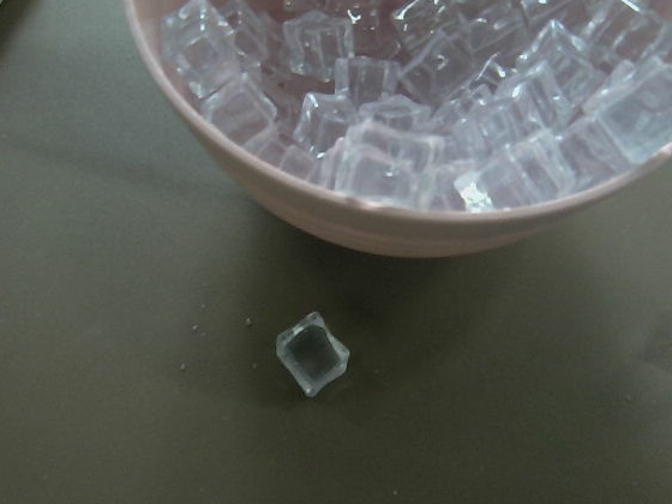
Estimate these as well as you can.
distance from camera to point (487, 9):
23 centimetres
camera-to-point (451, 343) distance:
23 centimetres
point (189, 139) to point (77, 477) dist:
16 centimetres
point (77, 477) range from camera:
21 centimetres
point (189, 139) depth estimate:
27 centimetres
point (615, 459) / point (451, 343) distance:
7 centimetres
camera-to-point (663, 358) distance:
23 centimetres
